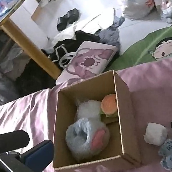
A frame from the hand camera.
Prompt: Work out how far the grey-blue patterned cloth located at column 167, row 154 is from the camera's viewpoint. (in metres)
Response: 0.308m

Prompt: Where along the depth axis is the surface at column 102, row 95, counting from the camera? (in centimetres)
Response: 45.7cm

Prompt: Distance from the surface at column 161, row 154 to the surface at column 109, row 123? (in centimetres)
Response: 14.7cm

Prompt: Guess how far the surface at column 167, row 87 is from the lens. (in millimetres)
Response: 402mm

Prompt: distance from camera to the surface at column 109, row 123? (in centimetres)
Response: 43.0cm

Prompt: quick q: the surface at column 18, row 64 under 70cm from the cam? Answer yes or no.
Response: No

